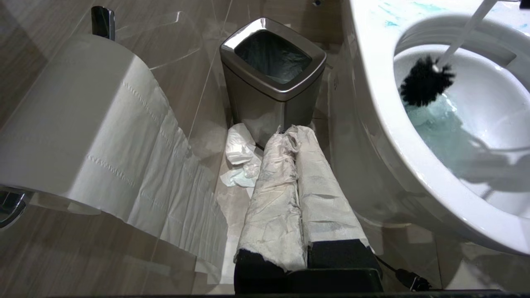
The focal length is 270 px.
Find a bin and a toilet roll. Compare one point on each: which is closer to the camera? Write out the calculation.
Bin: pixel (273, 61), depth ≈ 72.4 cm
Toilet roll: pixel (96, 150), depth ≈ 15.4 cm
Compare the depths: 15.4 < 72.4
Answer: toilet roll
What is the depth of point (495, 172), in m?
0.485
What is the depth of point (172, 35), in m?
0.428
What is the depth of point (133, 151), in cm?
18.6
